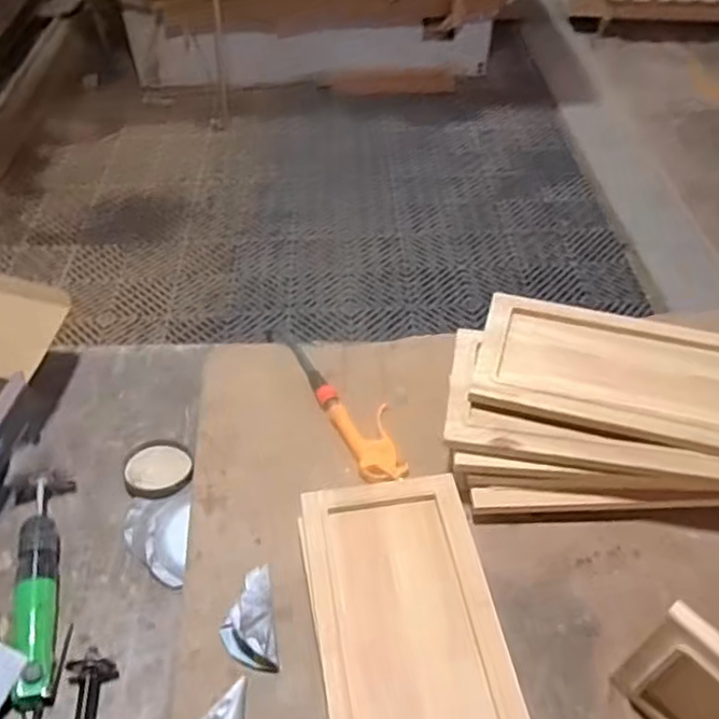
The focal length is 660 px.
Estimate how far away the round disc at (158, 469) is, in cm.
85.1
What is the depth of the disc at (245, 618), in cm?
70.3
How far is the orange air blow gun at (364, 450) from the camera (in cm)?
87.6
